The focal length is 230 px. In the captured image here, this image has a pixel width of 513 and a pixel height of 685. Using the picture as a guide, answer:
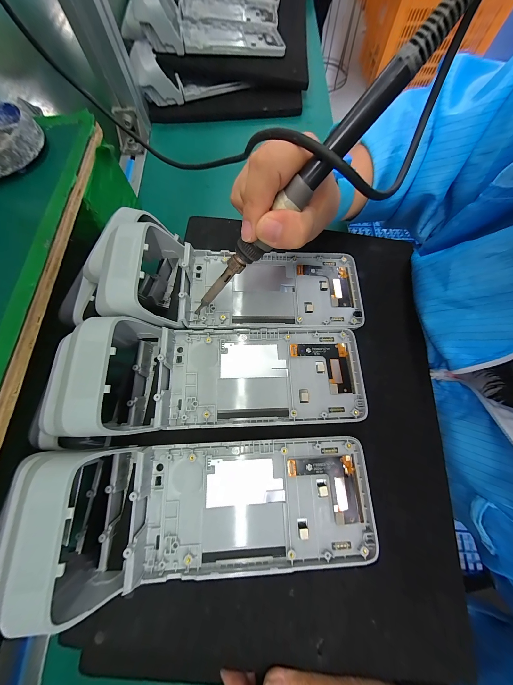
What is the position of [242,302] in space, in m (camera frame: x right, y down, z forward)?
(-0.013, -0.037, 0.211)

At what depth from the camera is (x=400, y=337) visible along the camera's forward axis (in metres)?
0.214

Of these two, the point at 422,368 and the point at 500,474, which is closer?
the point at 500,474

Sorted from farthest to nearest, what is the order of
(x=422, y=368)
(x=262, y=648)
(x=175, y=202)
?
1. (x=175, y=202)
2. (x=422, y=368)
3. (x=262, y=648)

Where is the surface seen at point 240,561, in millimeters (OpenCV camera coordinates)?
(-11, 146, 152)

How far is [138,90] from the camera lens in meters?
0.346

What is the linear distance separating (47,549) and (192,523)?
7.8 cm

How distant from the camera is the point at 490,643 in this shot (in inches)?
6.98

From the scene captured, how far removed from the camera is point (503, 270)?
0.491 ft

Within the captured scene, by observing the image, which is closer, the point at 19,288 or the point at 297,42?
the point at 19,288

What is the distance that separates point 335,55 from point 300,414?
9.299 ft

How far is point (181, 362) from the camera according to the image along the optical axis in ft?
0.636

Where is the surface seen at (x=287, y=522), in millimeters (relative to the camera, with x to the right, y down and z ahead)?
(22, 126, 159)

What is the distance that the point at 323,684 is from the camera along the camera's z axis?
13.4 centimetres

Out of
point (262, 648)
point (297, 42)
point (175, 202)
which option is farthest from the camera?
point (297, 42)

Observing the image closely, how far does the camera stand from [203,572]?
146 millimetres

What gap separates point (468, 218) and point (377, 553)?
0.252 meters

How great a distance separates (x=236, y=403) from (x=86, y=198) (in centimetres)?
23.9

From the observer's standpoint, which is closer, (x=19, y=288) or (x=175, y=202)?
(x=19, y=288)

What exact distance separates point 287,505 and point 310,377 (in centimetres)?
9.5

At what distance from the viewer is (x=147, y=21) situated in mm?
321

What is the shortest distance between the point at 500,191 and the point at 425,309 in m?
0.084

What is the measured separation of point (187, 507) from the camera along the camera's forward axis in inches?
6.26
